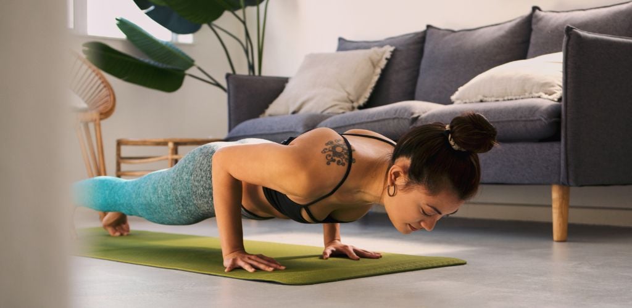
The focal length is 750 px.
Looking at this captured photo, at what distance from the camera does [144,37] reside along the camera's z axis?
4703 millimetres

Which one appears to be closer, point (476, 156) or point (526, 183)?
point (476, 156)

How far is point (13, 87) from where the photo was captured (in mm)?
385

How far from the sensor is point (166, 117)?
5387mm

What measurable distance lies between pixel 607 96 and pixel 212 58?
3.40 meters

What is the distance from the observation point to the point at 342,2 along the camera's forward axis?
5.04 meters

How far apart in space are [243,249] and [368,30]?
2.98 meters

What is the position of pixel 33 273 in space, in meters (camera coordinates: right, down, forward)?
(-0.15, 0.06, 0.39)

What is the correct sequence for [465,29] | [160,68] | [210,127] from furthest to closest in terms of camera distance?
[210,127]
[160,68]
[465,29]

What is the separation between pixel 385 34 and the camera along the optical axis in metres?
4.74

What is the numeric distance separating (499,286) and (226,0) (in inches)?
139

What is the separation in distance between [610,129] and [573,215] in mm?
1010

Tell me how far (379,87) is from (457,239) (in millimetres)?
1434

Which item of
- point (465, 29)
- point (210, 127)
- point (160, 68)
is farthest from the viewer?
point (210, 127)

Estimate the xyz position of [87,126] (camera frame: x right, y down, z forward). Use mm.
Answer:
(-1358, -164, 4453)

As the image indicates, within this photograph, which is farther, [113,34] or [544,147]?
[113,34]

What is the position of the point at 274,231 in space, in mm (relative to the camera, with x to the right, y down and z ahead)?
(-203, 377, 3639)

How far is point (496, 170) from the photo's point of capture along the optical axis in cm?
299

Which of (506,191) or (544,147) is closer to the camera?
(544,147)

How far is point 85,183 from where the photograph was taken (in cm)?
292

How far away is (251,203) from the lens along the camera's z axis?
230 centimetres

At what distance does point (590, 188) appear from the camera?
144 inches

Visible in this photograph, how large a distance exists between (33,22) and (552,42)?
11.0 feet
